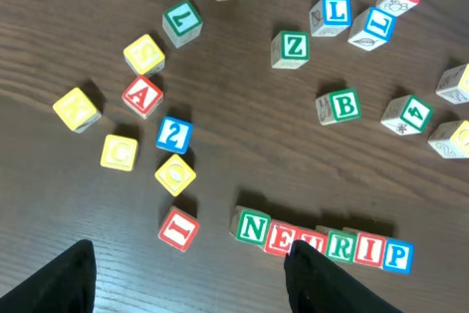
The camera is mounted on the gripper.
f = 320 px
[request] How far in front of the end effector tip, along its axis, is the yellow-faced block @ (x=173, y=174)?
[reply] 19.3 cm.
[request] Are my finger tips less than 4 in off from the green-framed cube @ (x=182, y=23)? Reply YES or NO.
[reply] NO
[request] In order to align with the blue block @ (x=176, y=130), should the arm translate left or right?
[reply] It's left for the blue block @ (x=176, y=130).
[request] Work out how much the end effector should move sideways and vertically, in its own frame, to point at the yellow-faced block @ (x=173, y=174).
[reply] Move the gripper 1.4 cm left and 8.8 cm down.
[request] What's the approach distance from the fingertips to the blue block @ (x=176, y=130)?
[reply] That'd be 21.3 cm.
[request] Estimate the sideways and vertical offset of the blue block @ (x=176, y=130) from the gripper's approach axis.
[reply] The alignment correction needed for the blue block @ (x=176, y=130) in the gripper frame is 1.1 cm left and 5.1 cm down.
